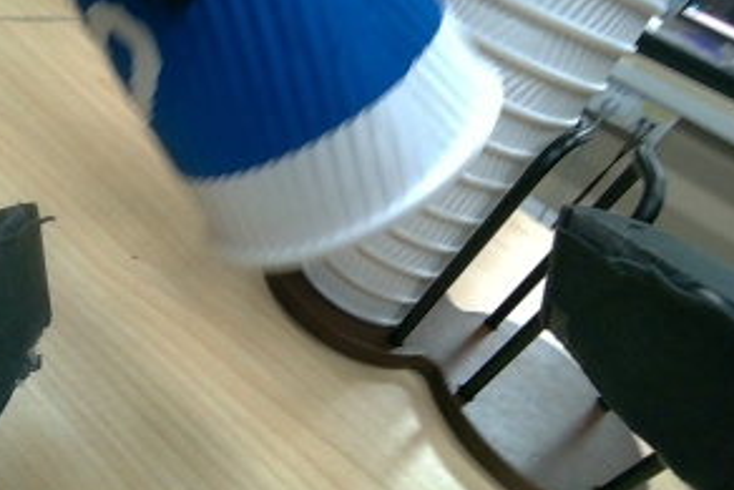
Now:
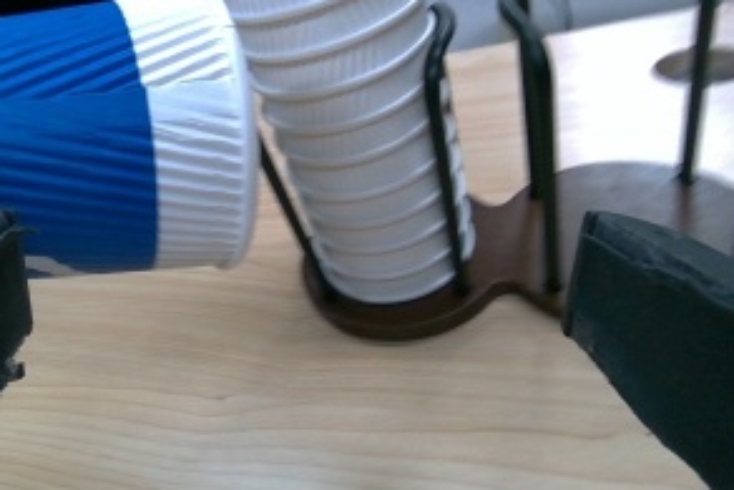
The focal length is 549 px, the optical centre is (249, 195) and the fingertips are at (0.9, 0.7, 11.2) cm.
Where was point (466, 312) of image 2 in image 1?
[384, 359]
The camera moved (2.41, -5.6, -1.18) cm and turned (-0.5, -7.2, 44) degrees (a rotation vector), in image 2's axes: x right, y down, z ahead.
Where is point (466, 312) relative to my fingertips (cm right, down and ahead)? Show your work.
Same point in image 1: (384, 359)
Lens distortion: small
Without the rotation = (384, 359) rotated by (0.5, 7.2, -44) degrees = (533, 190)
Shift in y = 190 - 312 = -122 px
Pixels from centre = 190 - 195 = -5 px
Depth = (focal length × move down - pixels from centre × move ahead) / shift = (549 × (-5.6) - (-5) × (-1.18)) / (-122) = (-3074.4 - 5.9) / (-122) = -3080.3 / (-122) = 25.2 cm
Right of the camera = (x - centre x) × depth / focal length = (466 - 249) × 25.2 / 549 = 10.0 cm
Down from the camera = (y - centre y) × depth / focal length = (312 - 195) × 25.2 / 549 = 5.4 cm
From the fingertips = (right, down, depth) - fingertips = (10.0, 5.4, 25.2) - (0.9, 0.7, 11.2) = (9.1, 4.7, 14.0) cm
If I closed now, would that point be between the fingertips? no
